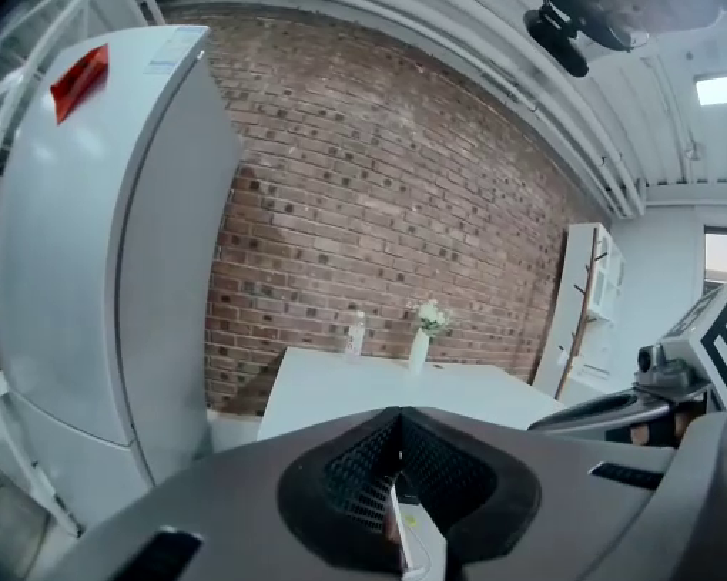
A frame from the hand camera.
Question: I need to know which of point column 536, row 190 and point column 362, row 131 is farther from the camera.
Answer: point column 536, row 190

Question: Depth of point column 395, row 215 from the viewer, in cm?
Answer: about 94.2 centimetres

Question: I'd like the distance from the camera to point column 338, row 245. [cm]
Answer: about 90.1 centimetres

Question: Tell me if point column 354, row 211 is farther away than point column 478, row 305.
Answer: no

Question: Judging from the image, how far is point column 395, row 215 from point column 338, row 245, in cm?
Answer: about 29.3 centimetres

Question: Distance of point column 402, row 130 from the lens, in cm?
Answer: about 90.0 centimetres

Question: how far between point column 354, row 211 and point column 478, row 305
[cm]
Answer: about 83.8 centimetres

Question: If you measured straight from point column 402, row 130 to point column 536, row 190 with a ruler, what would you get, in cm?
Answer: about 105.3 centimetres

